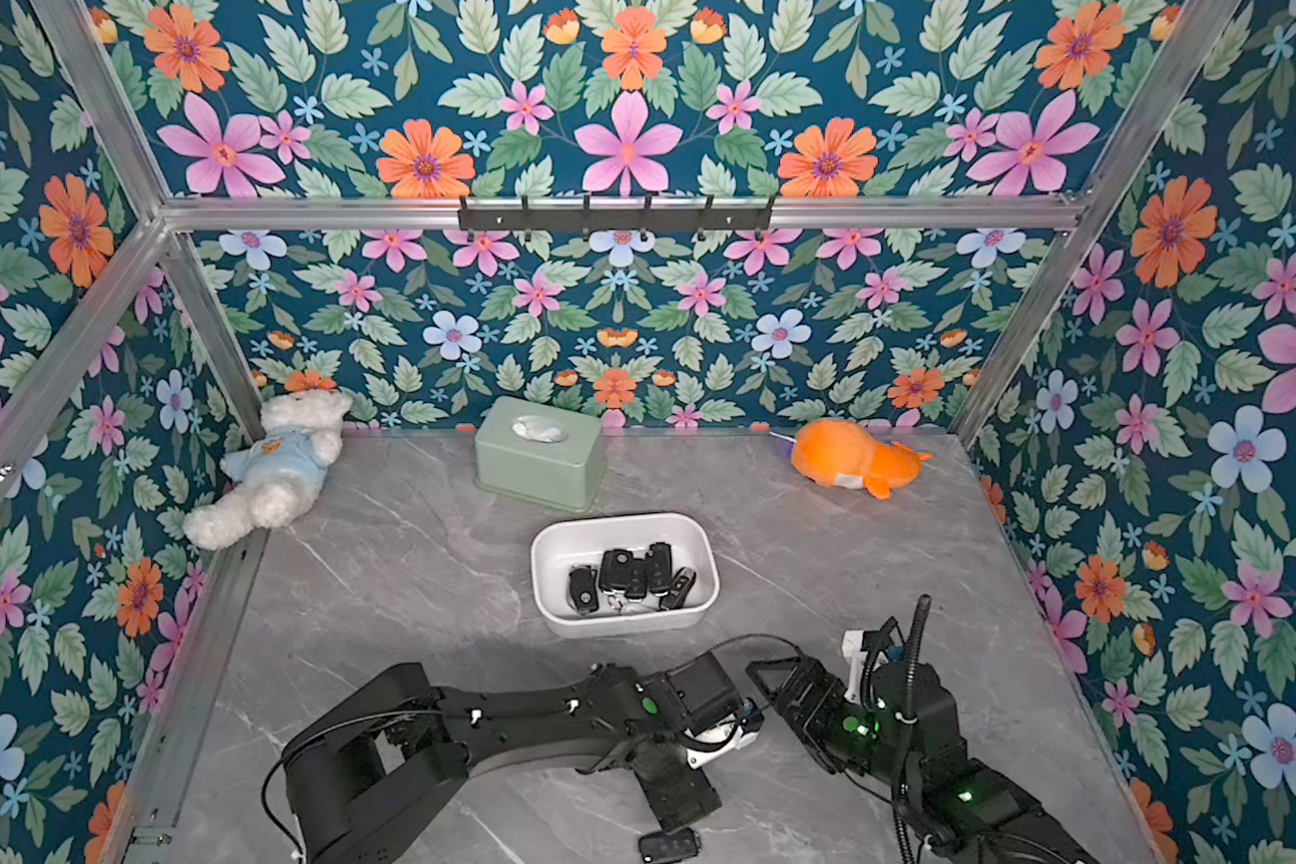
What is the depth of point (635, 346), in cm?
113.6
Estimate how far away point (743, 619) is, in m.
1.012
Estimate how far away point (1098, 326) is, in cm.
96.2
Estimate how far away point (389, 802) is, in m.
0.456
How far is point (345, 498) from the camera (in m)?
1.143
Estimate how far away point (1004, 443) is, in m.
1.167
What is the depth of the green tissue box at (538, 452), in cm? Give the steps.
Edge pixels: (474, 446), (603, 458)
Actual size ≈ 19.4 cm
Size in the image = √((603 − 474)² + (458 − 446)²) = 130 px
Focal length ≈ 730 px
Depth = focal length × actual size ÷ size in the image = 730 × 19.4 ÷ 130 = 108.9 cm
